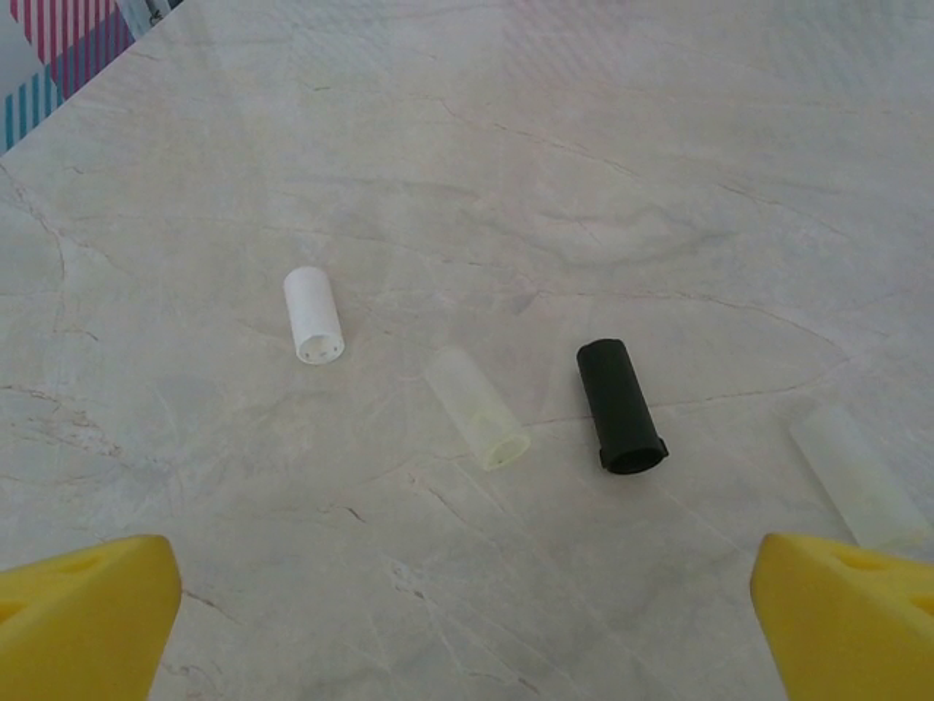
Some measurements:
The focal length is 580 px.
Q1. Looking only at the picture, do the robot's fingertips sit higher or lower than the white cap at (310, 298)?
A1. Lower

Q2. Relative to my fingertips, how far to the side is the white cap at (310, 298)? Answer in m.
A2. Left 0.049m

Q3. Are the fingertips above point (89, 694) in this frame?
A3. Yes

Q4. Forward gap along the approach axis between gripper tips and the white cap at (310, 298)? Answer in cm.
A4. Approx. 10.7cm

